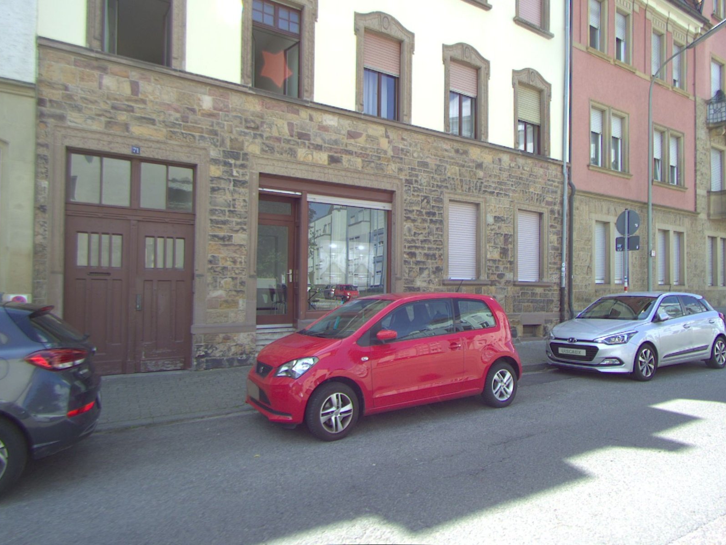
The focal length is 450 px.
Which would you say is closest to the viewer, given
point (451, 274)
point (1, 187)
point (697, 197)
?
point (1, 187)

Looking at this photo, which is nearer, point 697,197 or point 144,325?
point 144,325

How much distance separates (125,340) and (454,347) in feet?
17.5

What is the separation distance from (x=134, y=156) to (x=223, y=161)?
1.38 m

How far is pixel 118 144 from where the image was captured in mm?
7240

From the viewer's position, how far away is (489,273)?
11025 mm

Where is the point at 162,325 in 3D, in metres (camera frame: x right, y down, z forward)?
(-3.38, 0.85, 7.68)

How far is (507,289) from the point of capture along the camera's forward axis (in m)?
11.3

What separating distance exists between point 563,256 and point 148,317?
1054 cm

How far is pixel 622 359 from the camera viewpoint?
7.09 meters

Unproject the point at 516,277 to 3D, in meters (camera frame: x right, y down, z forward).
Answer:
(4.08, 0.13, 11.73)

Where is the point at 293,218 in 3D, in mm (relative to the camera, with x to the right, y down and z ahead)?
(-1383, -1049, 9070)

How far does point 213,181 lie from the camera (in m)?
7.82

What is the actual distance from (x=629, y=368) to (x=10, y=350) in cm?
814

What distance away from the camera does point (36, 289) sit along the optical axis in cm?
666

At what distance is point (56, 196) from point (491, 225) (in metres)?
8.82

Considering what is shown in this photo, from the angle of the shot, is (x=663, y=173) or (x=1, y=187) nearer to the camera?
(x=1, y=187)

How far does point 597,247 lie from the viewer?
1357cm

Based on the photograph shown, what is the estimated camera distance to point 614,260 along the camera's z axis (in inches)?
551

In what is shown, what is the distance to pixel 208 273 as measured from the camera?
25.6ft

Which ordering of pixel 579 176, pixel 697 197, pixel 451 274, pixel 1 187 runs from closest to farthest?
1. pixel 1 187
2. pixel 451 274
3. pixel 579 176
4. pixel 697 197

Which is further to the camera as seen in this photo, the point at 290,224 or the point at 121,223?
the point at 290,224

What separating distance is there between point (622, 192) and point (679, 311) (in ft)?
23.6
